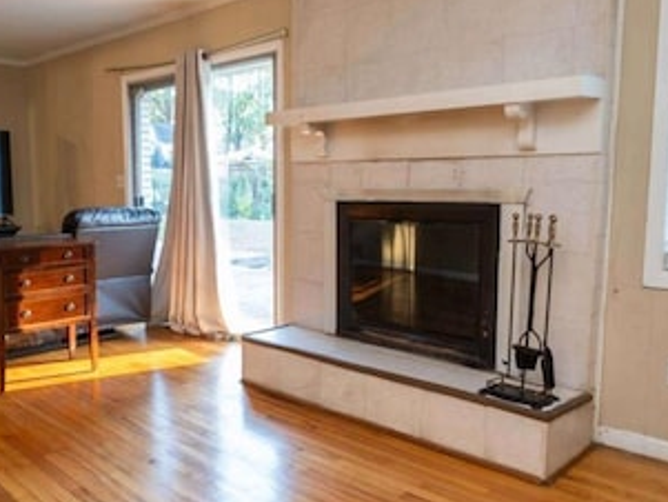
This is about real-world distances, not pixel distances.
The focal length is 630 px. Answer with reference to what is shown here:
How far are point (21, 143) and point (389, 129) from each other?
16.0 ft

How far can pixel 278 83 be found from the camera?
413 cm

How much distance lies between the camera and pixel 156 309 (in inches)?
194

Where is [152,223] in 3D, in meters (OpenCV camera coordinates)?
(-1.34, -0.20, 4.44)

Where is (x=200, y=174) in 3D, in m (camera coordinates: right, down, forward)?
(-0.98, -0.56, 4.48)

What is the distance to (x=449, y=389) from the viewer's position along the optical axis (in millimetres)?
2762

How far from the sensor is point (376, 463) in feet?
8.68

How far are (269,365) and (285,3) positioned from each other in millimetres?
2288

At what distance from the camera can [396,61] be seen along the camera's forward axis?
10.9 feet

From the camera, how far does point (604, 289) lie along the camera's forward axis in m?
2.86

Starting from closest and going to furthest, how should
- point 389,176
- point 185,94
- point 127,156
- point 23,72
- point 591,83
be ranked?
point 591,83
point 389,176
point 185,94
point 127,156
point 23,72

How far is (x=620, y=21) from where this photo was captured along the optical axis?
273cm

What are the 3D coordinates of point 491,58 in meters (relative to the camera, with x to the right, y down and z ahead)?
(0.70, -0.88, 3.00)

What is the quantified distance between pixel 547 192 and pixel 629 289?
52cm

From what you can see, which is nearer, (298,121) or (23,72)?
(298,121)

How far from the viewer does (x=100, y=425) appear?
2.90 m

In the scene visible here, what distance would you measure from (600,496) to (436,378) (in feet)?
2.47

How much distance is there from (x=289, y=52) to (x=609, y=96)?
197cm

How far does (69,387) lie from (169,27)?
2963 millimetres

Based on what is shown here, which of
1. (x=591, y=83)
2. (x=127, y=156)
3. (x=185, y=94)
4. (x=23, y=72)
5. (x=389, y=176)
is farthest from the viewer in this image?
(x=23, y=72)

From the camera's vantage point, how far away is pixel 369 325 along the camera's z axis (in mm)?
3521

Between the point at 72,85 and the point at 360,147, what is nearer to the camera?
the point at 360,147
